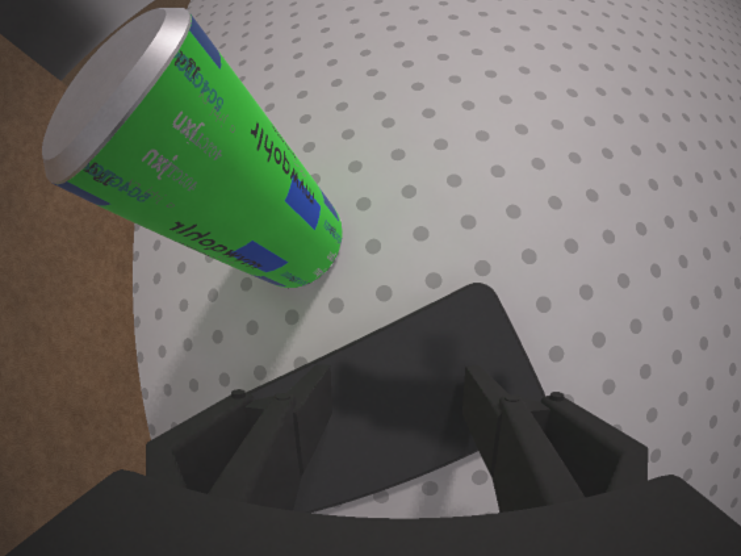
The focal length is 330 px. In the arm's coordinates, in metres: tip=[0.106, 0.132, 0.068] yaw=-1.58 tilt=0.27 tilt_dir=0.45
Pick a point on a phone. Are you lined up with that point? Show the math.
Phone: at (407, 396)
Where the gripper would land: (400, 389)
Error right in the picture ≈ 0.003 m
Error up in the picture ≈ -0.003 m
Picture right, in the arm's axes = (cos(yaw), sin(yaw)) = (cos(-1.58), sin(-1.58)) = (-0.009, -1.000)
Picture up, in the arm's axes = (-sin(yaw), cos(yaw)) = (1.000, -0.009)
Move = error right · picture right + error up · picture up = 0.003 · (-0.009, -1.000) + (-0.003) · (1.000, -0.009) = (-0.003, -0.003) m
New position = tip + move = (0.106, 0.132) + (-0.003, -0.003) = (0.103, 0.129) m
Distance to move = √((-0.003)² + (-0.003)²) = 0.004 m
Lined up (within 0.02 m)? 0.004 < 0.02, so yes
